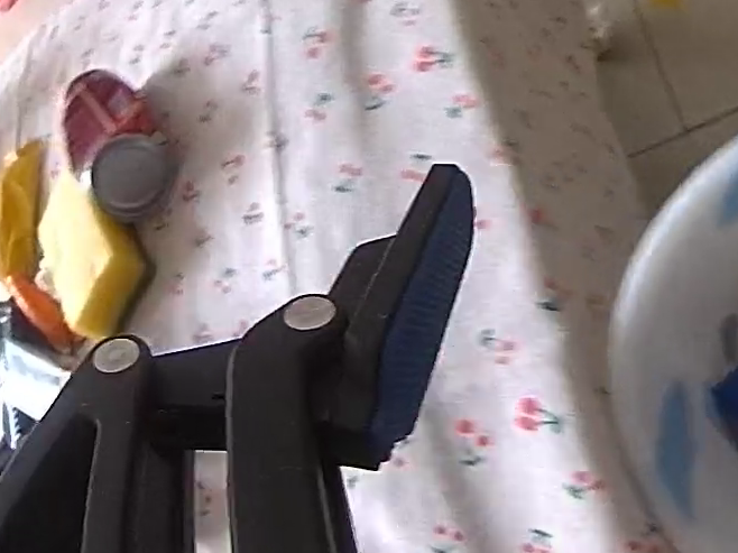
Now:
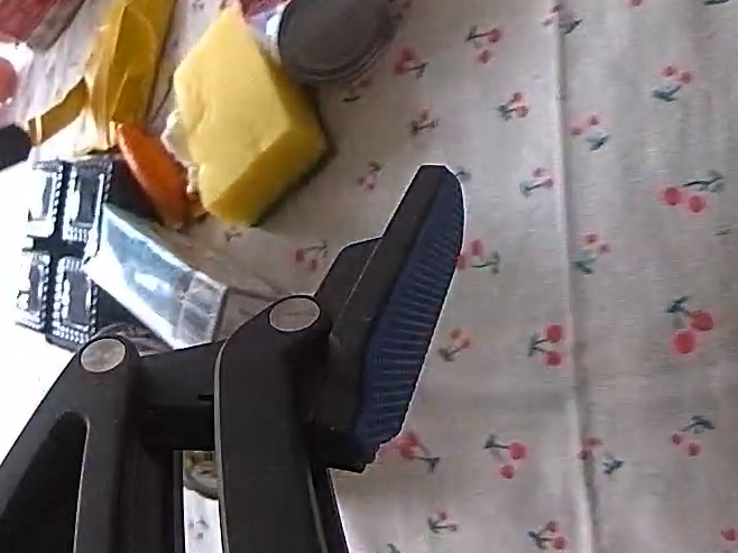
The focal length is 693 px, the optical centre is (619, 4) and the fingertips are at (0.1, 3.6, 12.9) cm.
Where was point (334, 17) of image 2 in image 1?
[131, 166]
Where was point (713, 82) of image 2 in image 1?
[375, 172]
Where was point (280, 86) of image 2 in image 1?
[104, 226]
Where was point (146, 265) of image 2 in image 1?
[43, 382]
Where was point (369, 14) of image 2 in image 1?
[155, 159]
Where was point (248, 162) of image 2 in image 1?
[89, 288]
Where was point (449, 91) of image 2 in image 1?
[214, 210]
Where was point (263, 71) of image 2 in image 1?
[91, 216]
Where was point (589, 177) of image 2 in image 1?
[301, 260]
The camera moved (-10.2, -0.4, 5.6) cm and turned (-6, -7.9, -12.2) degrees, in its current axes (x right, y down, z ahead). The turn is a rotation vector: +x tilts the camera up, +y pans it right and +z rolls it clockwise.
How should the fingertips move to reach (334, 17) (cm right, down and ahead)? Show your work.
Same point in image 1: (131, 166)
Lens distortion: too large to triangulate
Estimated depth: about 25.6 cm
Right of the camera: about -11.2 cm
Down from the camera: about 0.5 cm
From the fingertips = (right, down, depth) - fingertips = (-11.2, 0.5, 25.6) - (0.1, 3.6, 12.9) = (-11.3, -3.1, 12.7) cm
Between the fingers? no
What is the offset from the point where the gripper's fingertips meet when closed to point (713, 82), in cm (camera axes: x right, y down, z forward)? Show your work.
Same point in image 1: (375, 172)
Lens distortion: too large to triangulate
Estimated depth: about 22.3 cm
Right of the camera = (x - centre x) * depth / focal length = (713 - 619) * 22.3 / 693 = 3.0 cm
Down from the camera = (y - centre y) * depth / focal length = (82 - 4) * 22.3 / 693 = 2.5 cm
From the fingertips = (right, down, depth) - fingertips = (3.0, 2.5, 22.3) - (0.1, 3.6, 12.9) = (2.9, -1.1, 9.4) cm
Between the fingers? no
